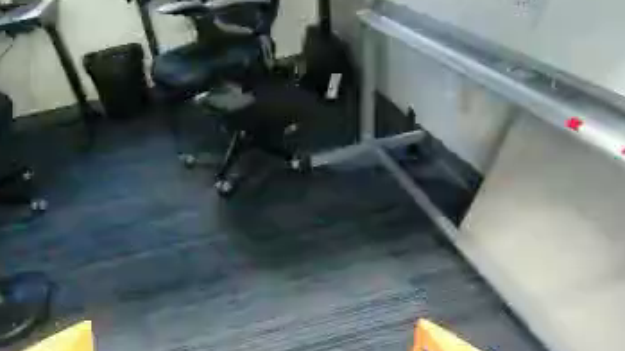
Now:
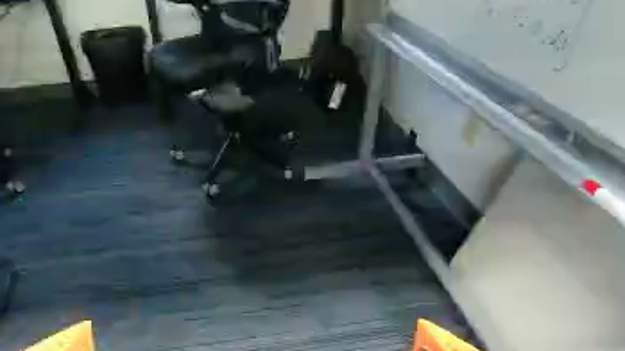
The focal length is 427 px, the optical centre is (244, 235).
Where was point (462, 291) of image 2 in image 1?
[475, 251]
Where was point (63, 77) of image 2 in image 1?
[71, 100]
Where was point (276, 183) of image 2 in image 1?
[285, 174]
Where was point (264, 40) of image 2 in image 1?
[258, 38]
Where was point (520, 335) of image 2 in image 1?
[535, 284]
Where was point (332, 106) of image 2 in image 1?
[329, 96]
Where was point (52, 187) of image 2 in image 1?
[73, 201]
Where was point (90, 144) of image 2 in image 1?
[103, 158]
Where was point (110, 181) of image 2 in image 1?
[126, 190]
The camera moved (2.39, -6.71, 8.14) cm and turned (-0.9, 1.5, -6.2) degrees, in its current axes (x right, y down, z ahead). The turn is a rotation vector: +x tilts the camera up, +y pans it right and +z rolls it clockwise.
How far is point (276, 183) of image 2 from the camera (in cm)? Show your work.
Match in image 1: (285, 174)
Lens distortion: small
Without the rotation = (285, 174) rotated by (0.9, -1.5, 6.2) degrees = (281, 171)
Disparity in y = 171 - 183 = -12 px
Pixels from centre = 171 - 235 = -64 px
Depth = (focal length * move down - pixels from centre * move ahead) / disparity = (427 * (-6.71) - (-64) * 8.14) / (-12) = (-2865.17 - (-520.96)) / (-12) = -2344.21 / (-12) = 195.4 cm
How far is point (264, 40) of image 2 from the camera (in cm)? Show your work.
Match in image 1: (258, 38)
Lens distortion: small
Without the rotation = (258, 38) rotated by (0.9, -1.5, 6.2) degrees = (269, 32)
Disparity in y = 32 - 40 = -8 px, too small to triangulate
Estimated depth: about 156.9 cm
